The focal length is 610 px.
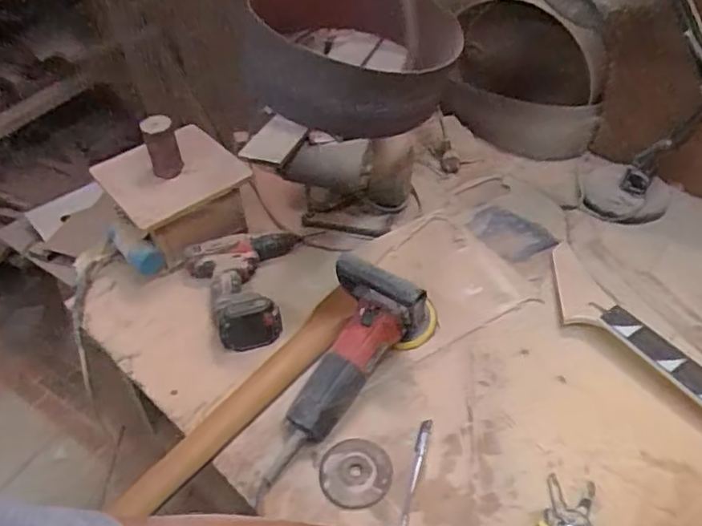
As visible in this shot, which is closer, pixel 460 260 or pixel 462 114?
pixel 460 260

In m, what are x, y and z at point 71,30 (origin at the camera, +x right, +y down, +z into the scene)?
(-0.812, -0.676, 1.776)

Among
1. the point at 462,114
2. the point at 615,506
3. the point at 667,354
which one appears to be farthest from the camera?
the point at 462,114

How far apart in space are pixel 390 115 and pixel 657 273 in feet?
1.605

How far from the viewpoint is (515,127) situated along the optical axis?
3.928 ft

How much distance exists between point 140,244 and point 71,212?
71.0 cm

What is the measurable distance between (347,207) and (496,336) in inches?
13.59

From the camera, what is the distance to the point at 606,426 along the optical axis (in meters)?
0.780

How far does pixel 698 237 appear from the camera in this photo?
0.987 metres

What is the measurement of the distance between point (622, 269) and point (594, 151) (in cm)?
31.6

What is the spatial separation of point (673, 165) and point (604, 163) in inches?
5.02

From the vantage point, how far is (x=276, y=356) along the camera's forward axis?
2.865ft

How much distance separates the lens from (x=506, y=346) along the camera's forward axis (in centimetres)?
86.6

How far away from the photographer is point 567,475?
2.413 feet

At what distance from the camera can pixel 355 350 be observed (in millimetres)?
797

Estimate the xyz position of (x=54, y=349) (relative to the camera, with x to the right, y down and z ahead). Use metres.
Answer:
(-0.893, 0.259, 1.837)

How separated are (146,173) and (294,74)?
329mm

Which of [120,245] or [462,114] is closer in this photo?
[120,245]

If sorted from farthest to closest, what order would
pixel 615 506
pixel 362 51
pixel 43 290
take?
pixel 43 290 → pixel 362 51 → pixel 615 506

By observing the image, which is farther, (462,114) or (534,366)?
(462,114)

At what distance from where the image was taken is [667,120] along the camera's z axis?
42.16 inches

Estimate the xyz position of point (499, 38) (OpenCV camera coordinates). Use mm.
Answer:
(292, -441, 1201)

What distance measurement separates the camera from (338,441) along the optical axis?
2.590 feet
